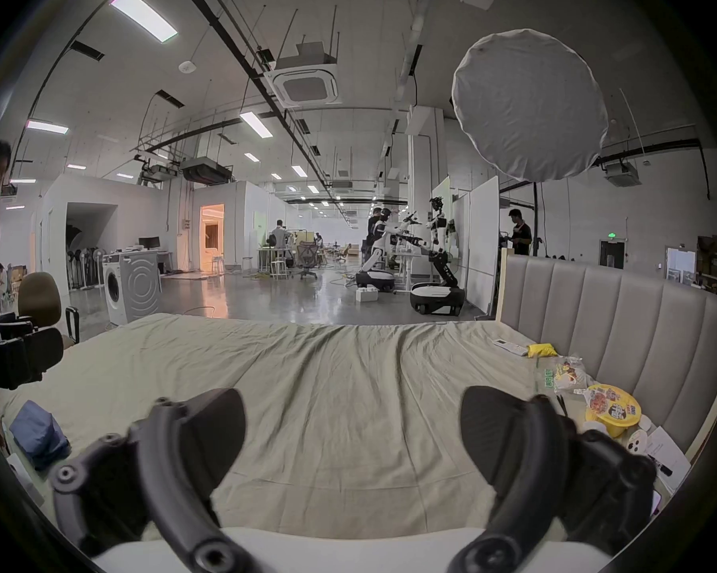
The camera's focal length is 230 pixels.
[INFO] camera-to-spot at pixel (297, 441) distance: 0.35 m
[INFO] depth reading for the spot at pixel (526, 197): 6.75 m
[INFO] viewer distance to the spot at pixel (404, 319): 2.66 m
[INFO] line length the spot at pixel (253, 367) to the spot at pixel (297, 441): 0.32 m
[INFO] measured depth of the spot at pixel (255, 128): 3.68 m
